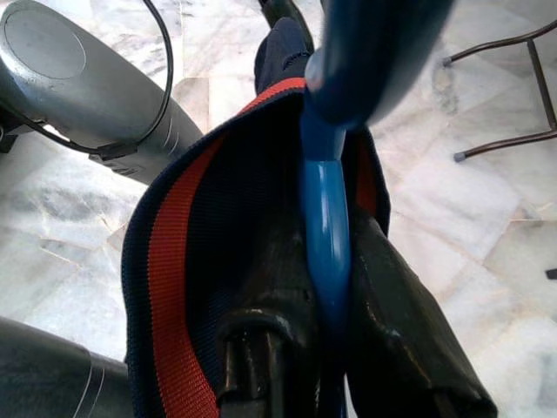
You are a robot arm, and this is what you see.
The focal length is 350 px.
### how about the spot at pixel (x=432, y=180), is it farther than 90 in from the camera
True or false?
false

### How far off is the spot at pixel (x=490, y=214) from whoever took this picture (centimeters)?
95.0 cm

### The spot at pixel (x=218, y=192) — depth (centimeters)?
10.4 cm

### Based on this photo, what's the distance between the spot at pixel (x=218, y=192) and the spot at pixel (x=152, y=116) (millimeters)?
234 mm

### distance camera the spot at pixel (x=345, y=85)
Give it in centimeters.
6.2 cm

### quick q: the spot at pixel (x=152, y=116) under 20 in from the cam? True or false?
true

